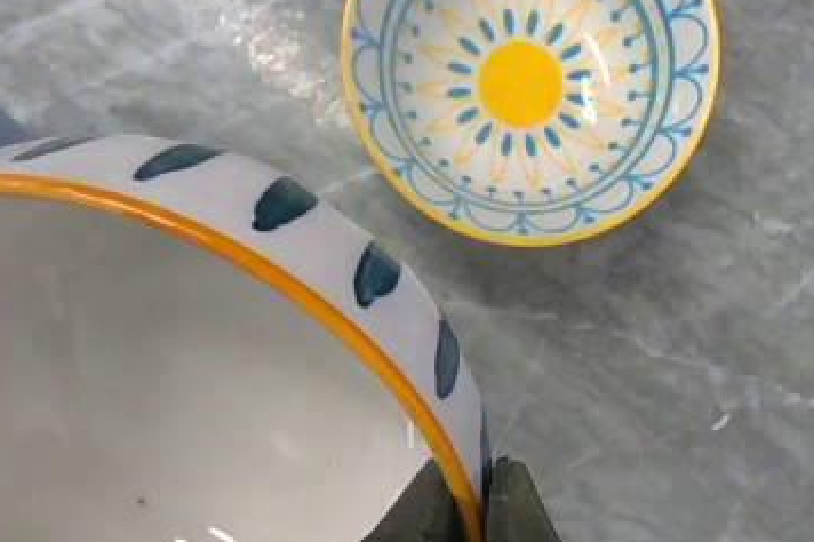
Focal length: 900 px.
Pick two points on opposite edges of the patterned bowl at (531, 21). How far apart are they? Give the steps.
Physical size ≈ 12.1 cm
Edge pixels: (344, 49), (719, 49)
Size in pixels = 719 − 344 = 375 px
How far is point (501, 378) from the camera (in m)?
0.37
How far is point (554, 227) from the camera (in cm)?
29.5
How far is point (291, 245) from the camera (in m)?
0.12
